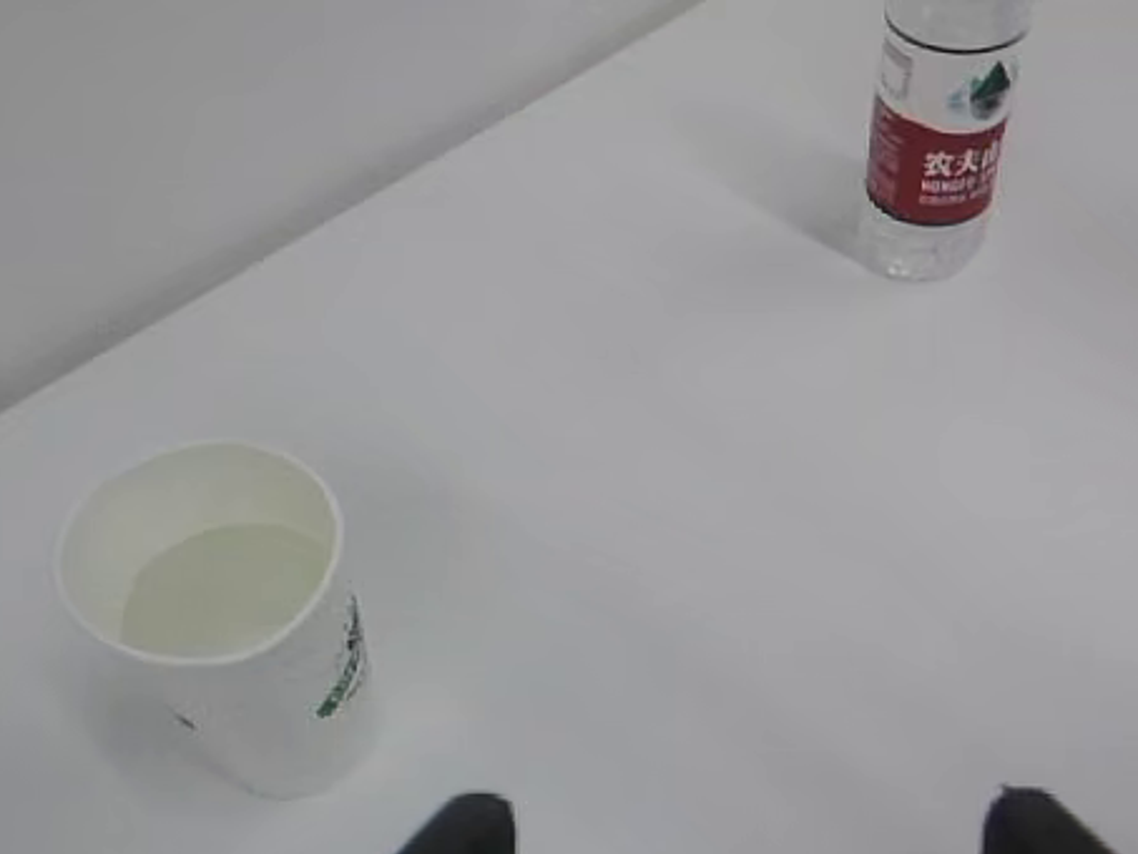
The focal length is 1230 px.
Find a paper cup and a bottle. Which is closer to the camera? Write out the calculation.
Paper cup: at (199, 563), depth ~ 42.7 cm
Bottle: at (945, 79), depth ~ 54.8 cm
Depths: 42.7 < 54.8
Closer to the camera: paper cup
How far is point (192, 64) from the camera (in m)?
0.567
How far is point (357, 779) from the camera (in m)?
0.465
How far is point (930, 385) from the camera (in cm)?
58.7
